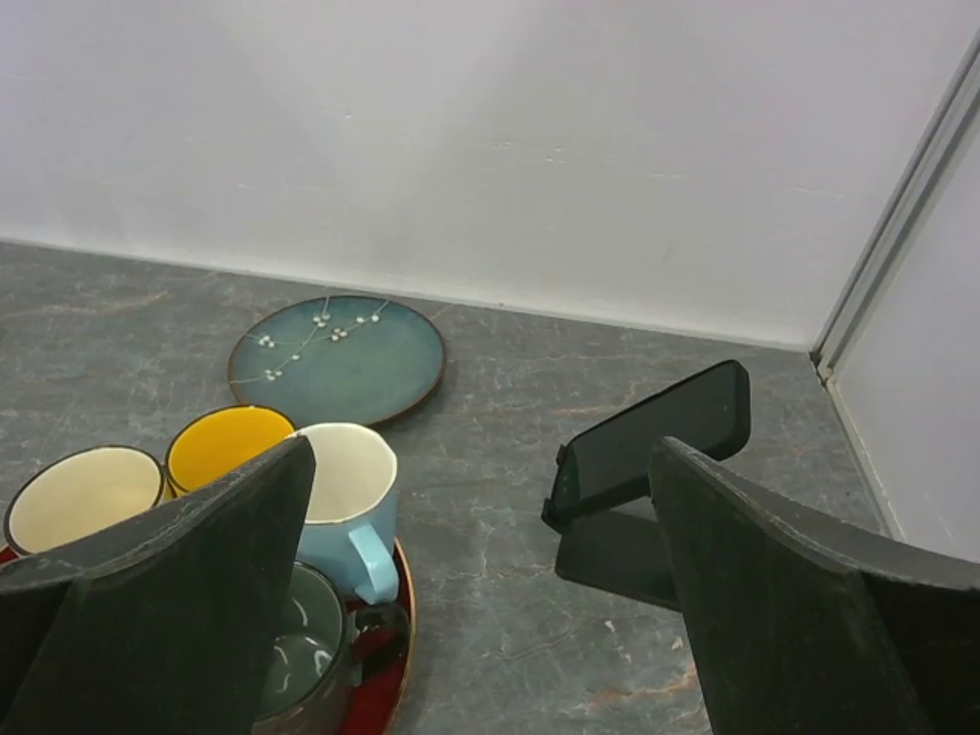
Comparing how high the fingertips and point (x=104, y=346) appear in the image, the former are lower.
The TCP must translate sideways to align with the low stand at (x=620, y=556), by 10.6 cm right.
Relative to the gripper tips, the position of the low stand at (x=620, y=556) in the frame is lower.
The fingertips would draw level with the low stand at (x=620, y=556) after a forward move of 10.8 cm.
